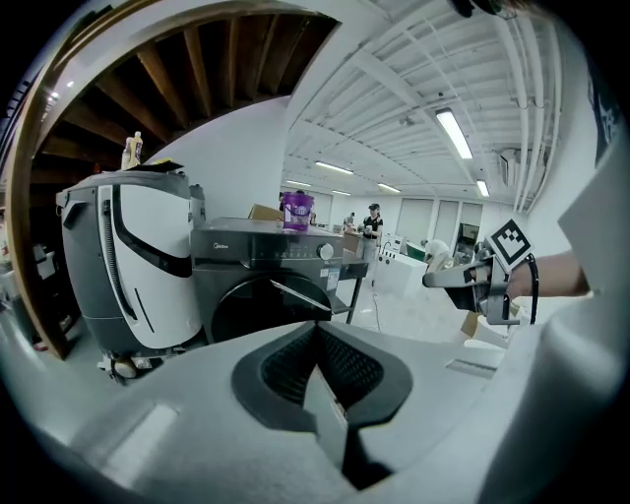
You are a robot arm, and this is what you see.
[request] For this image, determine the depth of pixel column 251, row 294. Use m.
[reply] 0.47
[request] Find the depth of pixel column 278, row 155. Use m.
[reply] 1.69
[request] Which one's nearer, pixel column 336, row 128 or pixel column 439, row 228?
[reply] pixel column 336, row 128
